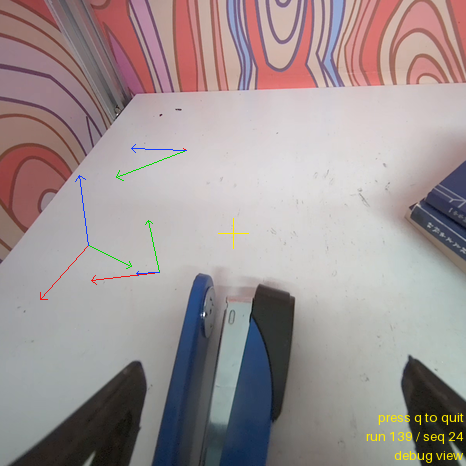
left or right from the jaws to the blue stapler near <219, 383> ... Left
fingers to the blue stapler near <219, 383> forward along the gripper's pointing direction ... 23 millimeters
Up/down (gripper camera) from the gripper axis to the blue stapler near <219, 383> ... Down
